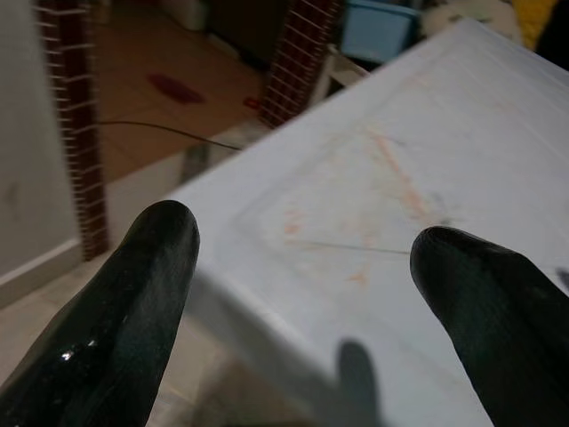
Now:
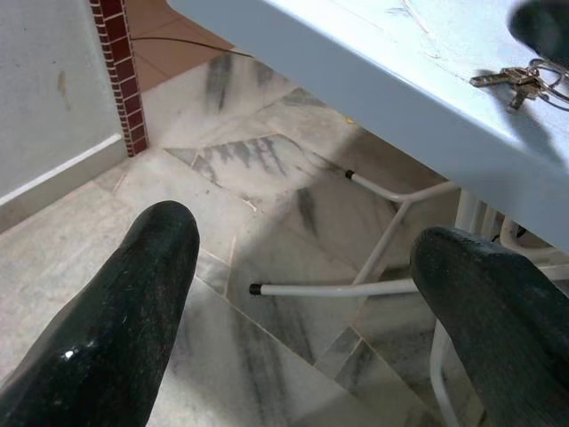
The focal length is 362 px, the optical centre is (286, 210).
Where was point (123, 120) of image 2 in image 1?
[82, 226]
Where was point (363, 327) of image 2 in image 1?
out of view
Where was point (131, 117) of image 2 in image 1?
[92, 223]
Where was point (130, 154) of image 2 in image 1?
[85, 259]
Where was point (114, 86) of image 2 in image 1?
[76, 194]
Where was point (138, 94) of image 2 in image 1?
[104, 200]
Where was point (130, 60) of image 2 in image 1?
[99, 168]
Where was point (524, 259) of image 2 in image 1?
on the gripper
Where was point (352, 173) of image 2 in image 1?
hidden
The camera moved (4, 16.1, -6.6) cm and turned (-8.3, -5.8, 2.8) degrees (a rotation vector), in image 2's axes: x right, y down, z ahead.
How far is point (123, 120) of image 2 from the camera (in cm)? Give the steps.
Match in image 1: (82, 226)
Lens distortion: small
Without the rotation = (82, 226) rotated by (8.3, 5.8, -2.8) degrees = (127, 183)
Parallax in y = 183 - 120 = 63 px
Pixels from centre = 183 - 210 = -27 px
Depth = (focal length * move down - pixels from centre * move ahead) / parallax = (362 * 16.1 - (-27) * (-6.6)) / 63 = (5828.2 - 178.2) / 63 = 5650 / 63 = 89.7 cm
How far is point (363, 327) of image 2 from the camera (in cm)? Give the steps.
Match in image 1: out of view, so can't triangulate
Estimated depth ≈ 87.0 cm
